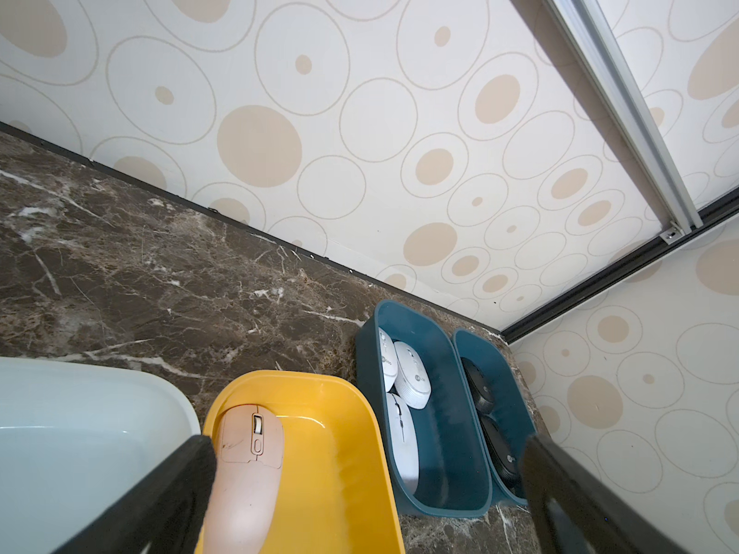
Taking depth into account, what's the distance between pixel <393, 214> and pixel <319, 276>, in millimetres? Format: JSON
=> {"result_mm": 160}
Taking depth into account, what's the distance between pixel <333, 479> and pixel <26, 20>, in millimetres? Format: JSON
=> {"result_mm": 503}
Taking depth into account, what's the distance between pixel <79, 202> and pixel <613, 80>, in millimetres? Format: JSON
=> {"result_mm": 622}
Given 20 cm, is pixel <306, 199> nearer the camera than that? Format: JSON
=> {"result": false}
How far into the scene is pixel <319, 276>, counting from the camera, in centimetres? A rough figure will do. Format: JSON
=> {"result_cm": 49}
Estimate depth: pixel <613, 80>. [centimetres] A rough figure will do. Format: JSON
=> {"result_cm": 38}
